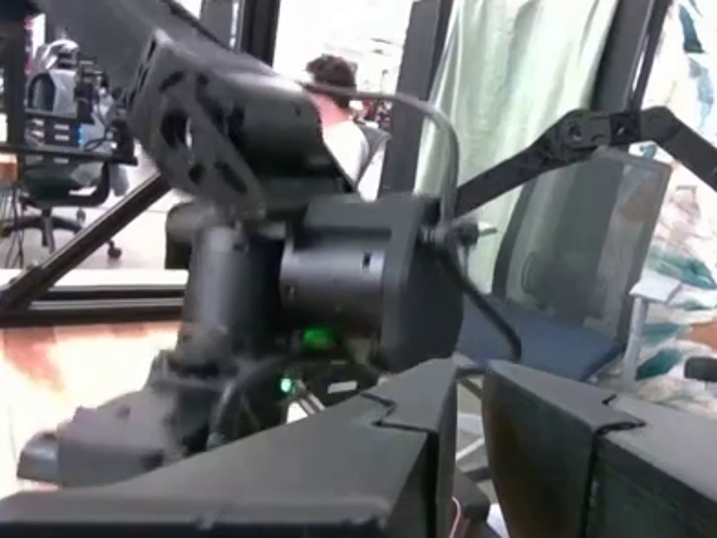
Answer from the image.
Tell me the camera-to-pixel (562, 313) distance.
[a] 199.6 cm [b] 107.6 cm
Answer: a
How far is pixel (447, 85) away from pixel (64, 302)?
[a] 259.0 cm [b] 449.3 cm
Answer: a
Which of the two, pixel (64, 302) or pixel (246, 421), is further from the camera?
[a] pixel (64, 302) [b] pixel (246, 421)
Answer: a
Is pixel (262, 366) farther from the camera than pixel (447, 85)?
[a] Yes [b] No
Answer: b
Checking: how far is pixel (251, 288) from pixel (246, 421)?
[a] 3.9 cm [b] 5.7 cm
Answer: b
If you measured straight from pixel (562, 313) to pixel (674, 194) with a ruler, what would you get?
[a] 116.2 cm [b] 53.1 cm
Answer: b
